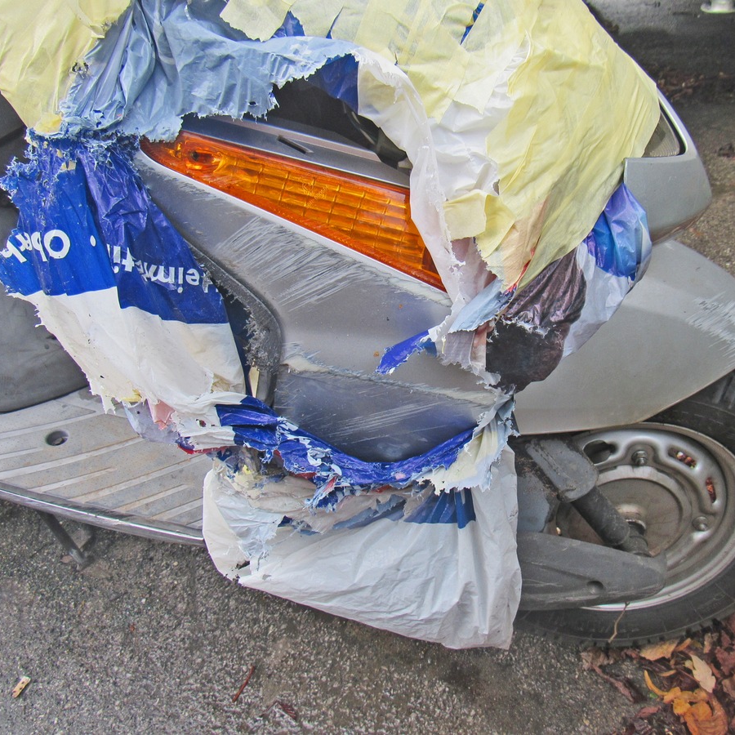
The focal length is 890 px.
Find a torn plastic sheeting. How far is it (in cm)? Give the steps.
Position in the image: (385, 563)
Edges: (209, 545), (518, 578)
Span in pixels = √((518 − 209)² + (578 − 545)²) = 311 px
Physical span ≈ 39.4 cm
Depth = focal length × physical span / span in pixels = 890 × 39.4 / 311 = 112.8 cm
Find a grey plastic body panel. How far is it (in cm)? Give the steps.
Position in the image: (331, 325)
Edges: (140, 158), (448, 437)
Span in pixels = √((448 − 140)² + (437 − 158)²) = 416 px
Physical span ≈ 45.1 cm
Depth = focal length × physical span / span in pixels = 890 × 45.1 / 416 = 96.5 cm
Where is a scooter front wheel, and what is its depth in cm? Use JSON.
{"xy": [703, 504], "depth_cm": 128.2}
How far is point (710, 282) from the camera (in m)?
1.110
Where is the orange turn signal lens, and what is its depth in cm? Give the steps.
Position in the image: (309, 199)
Edges: (144, 140), (444, 287)
Span in pixels = √((444 − 144)² + (287 − 140)²) = 334 px
Physical span ≈ 34.8 cm
Depth = focal length × physical span / span in pixels = 890 × 34.8 / 334 = 92.7 cm
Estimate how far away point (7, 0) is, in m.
0.841
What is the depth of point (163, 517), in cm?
129.4
